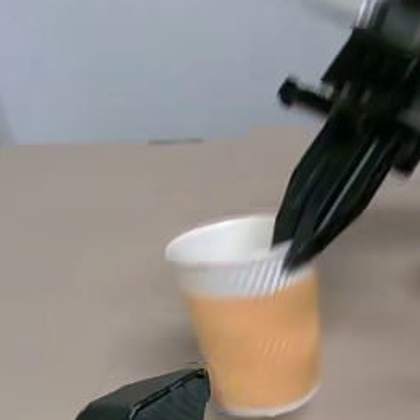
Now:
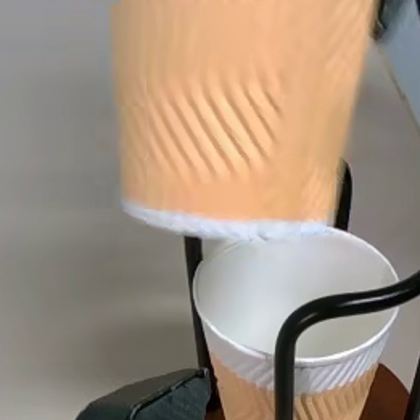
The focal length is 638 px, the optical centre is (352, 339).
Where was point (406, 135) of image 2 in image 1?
out of view
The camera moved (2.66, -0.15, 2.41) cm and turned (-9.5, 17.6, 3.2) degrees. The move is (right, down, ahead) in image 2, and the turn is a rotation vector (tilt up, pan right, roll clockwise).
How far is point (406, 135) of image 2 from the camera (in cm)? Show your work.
Match in image 1: out of view, so can't triangulate
Depth by eye ≈ 50.5 cm
